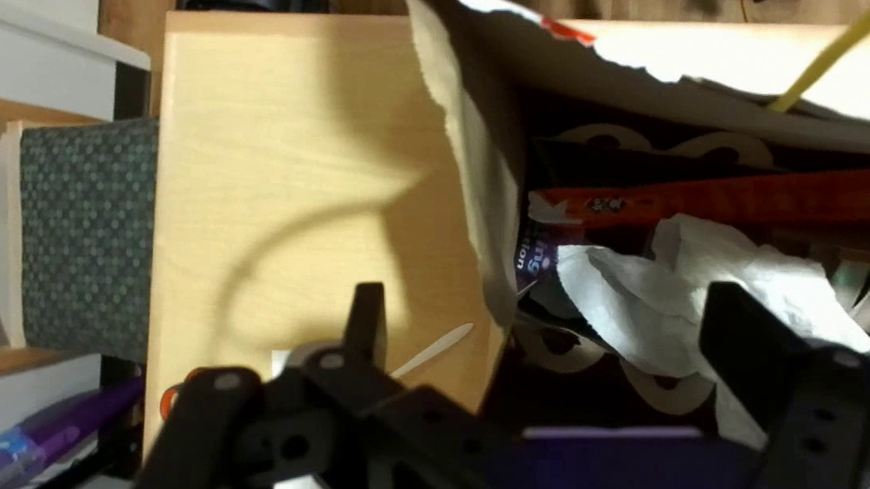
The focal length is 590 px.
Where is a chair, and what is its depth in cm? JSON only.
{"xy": [87, 239], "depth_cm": 96.2}
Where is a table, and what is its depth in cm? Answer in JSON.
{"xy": [241, 119], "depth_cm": 57.9}
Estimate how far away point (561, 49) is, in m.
0.161
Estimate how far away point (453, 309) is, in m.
0.546
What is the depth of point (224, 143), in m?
0.585
